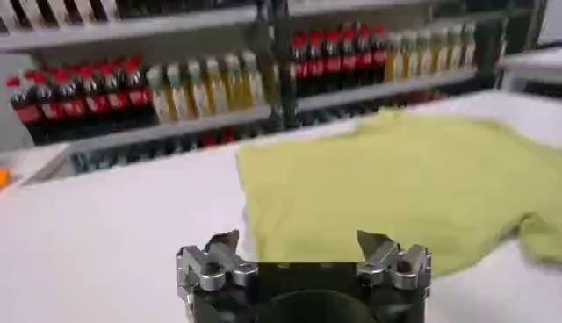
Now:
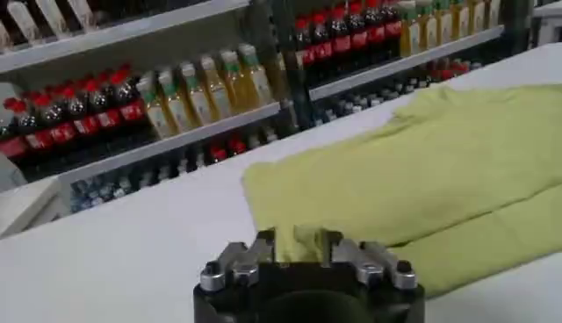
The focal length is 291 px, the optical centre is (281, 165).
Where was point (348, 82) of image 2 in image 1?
[335, 98]
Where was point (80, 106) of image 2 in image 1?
[93, 86]
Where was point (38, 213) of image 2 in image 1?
[53, 170]
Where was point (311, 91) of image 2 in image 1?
[299, 101]
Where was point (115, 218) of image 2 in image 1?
[122, 178]
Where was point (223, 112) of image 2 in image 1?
[220, 109]
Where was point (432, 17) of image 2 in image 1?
[415, 52]
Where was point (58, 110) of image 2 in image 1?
[73, 86]
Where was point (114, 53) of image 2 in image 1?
[129, 42]
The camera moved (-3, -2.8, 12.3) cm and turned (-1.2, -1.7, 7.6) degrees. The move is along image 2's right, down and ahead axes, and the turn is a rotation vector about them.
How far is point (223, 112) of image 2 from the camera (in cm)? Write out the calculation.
Same point in image 1: (220, 109)
Lens distortion: small
Corrected for the turn = (220, 109) rotated by (1.2, 1.7, -7.6) degrees = (221, 111)
Shift in x = 221 - 223 = -2 px, too small to triangulate
Estimated depth ≈ 99.0 cm
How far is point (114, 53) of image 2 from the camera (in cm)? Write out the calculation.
Same point in image 1: (129, 42)
Lens distortion: small
Corrected for the turn = (129, 42) rotated by (1.2, 1.7, -7.6) degrees = (123, 57)
Shift in x = 123 - 114 = 9 px, too small to triangulate
Estimated depth ≈ 107.6 cm
